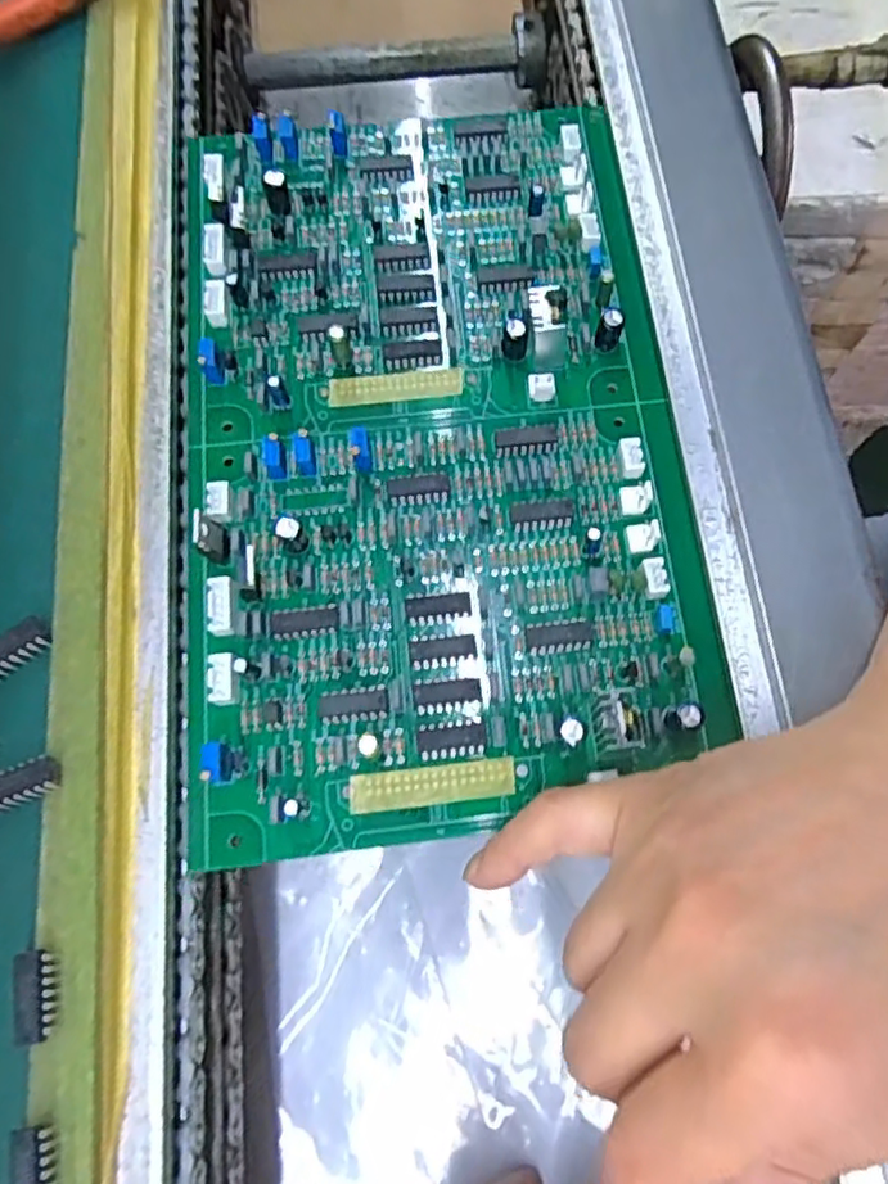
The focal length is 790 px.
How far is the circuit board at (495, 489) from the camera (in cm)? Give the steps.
Edges: (457, 116), (457, 838)
True size ≈ 22.0 cm
Apparent size = 838 - 116 = 722 px
Depth = focal length · true size / apparent size = 790 · 22.0 / 722 = 24.1 cm
